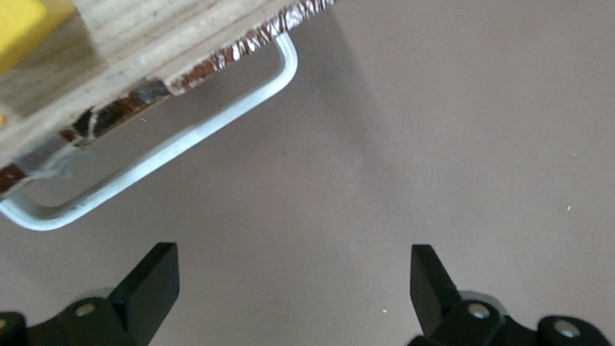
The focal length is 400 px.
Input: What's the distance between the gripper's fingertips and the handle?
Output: 13.2 centimeters.
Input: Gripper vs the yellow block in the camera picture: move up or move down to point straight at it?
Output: Up.
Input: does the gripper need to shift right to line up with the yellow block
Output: No.
